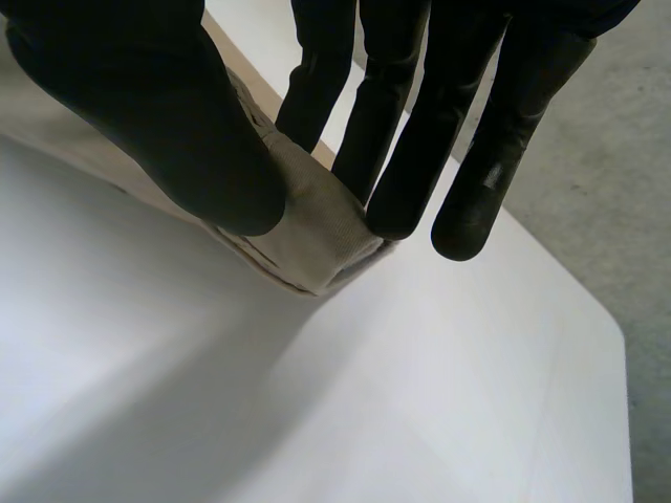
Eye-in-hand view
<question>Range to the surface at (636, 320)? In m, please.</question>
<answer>The depth is 0.706 metres.</answer>
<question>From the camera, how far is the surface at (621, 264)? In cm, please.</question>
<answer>The surface at (621, 264) sits about 68.8 centimetres away.</answer>
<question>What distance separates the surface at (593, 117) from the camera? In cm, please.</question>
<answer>It's 63.8 centimetres away.</answer>
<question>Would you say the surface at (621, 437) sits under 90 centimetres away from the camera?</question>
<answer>Yes</answer>
